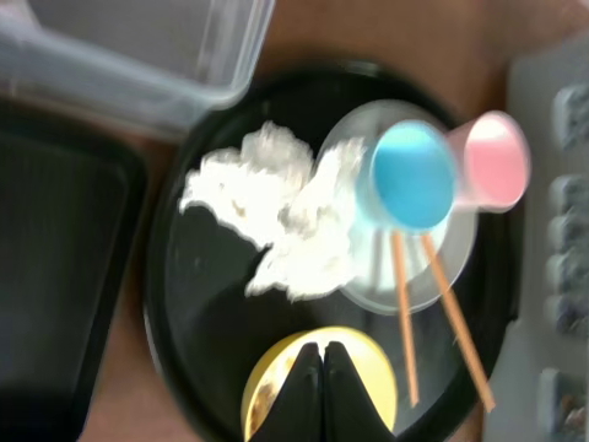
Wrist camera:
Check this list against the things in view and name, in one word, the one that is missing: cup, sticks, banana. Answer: Banana
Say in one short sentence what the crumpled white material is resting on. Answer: It is resting mostly on a round black tray.
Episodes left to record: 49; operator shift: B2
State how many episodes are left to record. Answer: 49 episodes
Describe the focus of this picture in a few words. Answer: Soft and blurry
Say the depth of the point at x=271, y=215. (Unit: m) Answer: 0.299 m
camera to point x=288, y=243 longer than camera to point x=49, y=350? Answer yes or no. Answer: yes
